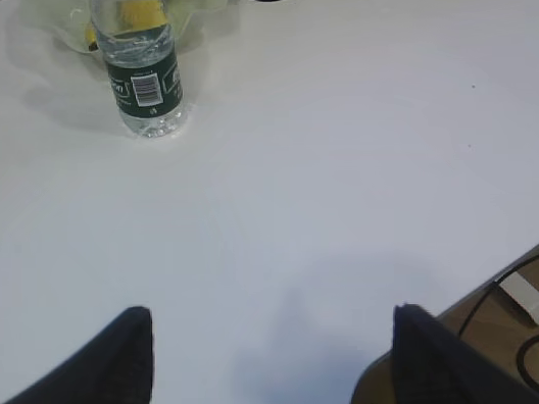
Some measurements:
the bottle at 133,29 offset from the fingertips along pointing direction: 30 centimetres
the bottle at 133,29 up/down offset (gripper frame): up: 6 centimetres
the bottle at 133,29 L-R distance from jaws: left: 10 centimetres
